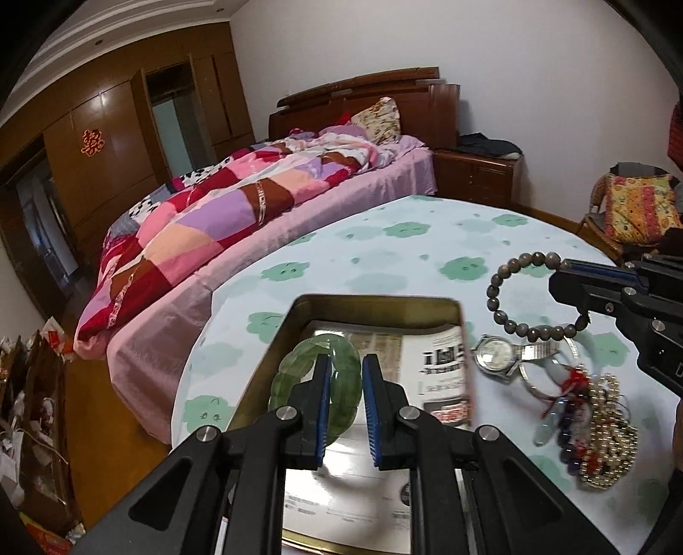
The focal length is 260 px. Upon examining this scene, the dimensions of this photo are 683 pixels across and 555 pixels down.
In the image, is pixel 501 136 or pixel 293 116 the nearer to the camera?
pixel 501 136

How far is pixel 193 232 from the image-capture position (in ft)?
2.388

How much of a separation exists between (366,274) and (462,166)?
1442mm

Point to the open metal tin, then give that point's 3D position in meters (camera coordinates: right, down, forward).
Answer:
[375,302], at (0.027, 0.007, 0.231)

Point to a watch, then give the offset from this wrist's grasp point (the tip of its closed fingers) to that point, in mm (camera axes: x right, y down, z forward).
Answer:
[494, 352], offset (128, 15, 63)

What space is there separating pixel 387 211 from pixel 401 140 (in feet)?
4.540

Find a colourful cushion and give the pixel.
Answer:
[635,208]

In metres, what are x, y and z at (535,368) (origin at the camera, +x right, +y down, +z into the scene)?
(0.172, 0.066, 0.183)

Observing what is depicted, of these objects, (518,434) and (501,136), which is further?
(501,136)

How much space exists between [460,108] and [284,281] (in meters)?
1.894

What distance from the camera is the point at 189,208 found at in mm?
857

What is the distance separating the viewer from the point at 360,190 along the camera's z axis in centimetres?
110.3

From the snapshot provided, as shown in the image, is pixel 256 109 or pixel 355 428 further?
pixel 256 109

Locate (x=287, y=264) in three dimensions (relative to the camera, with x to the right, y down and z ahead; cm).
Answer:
(-8.0, -4.2, 36.5)

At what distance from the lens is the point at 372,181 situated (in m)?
1.159

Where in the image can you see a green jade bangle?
(299, 371)

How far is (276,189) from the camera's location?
3.070 feet

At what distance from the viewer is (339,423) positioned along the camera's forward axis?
123mm

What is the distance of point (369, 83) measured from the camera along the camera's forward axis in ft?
5.032

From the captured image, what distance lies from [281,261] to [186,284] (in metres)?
0.491

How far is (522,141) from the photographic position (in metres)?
1.242
